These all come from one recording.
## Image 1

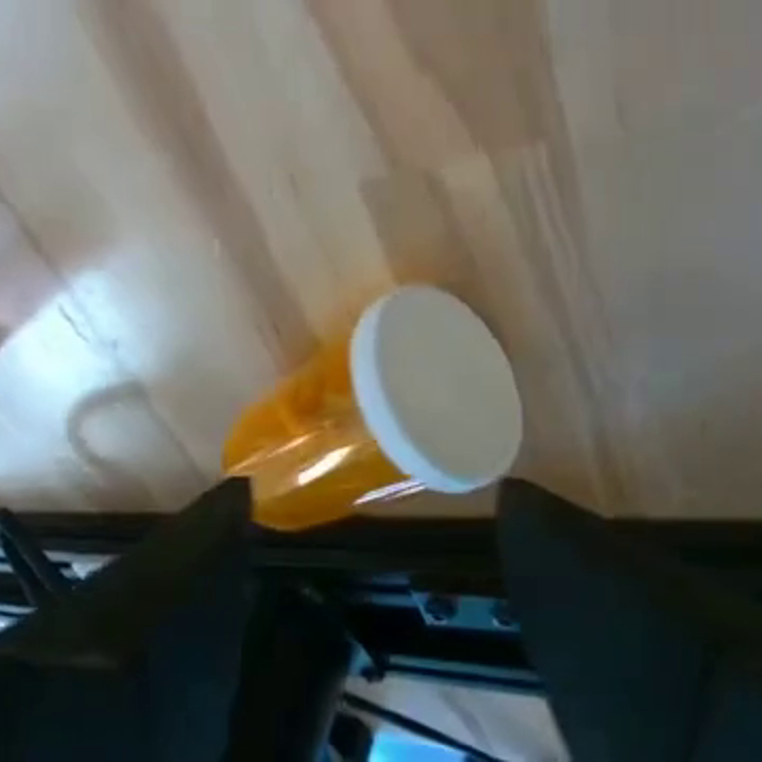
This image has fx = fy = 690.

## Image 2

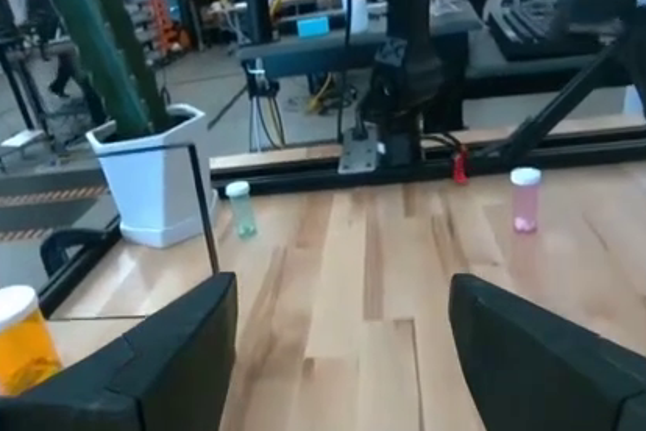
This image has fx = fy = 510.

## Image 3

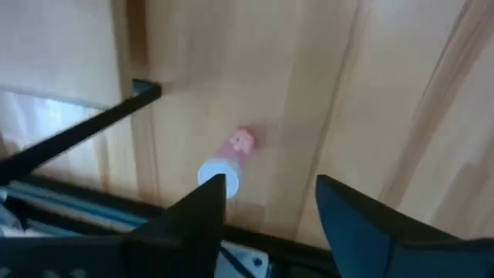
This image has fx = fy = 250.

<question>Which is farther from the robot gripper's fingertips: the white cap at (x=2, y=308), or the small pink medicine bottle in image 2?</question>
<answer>small pink medicine bottle</answer>
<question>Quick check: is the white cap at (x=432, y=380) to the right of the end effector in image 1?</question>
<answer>yes</answer>
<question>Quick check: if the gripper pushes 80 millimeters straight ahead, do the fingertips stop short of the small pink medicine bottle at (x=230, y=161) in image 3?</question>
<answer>no</answer>
